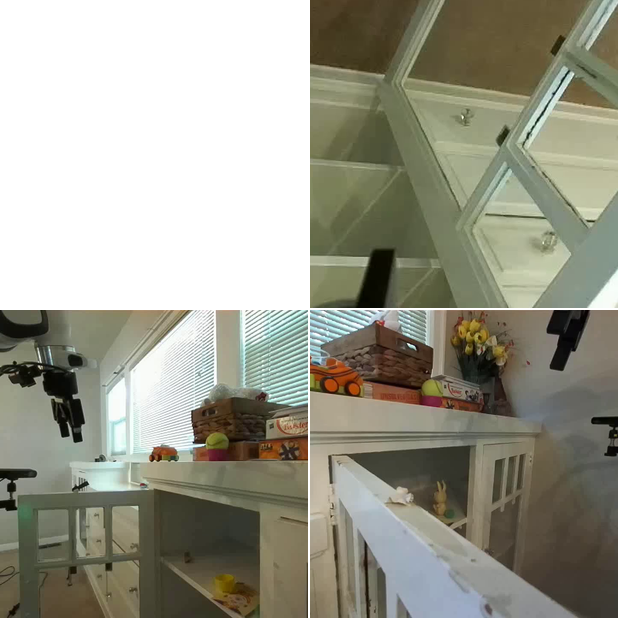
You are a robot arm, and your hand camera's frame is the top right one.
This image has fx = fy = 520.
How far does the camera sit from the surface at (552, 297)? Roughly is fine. about 48 cm
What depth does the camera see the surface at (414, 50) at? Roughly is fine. about 112 cm
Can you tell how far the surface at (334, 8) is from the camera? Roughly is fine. about 119 cm
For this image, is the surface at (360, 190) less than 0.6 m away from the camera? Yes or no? no
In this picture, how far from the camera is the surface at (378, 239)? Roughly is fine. about 103 cm
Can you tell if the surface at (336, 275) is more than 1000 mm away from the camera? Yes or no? no
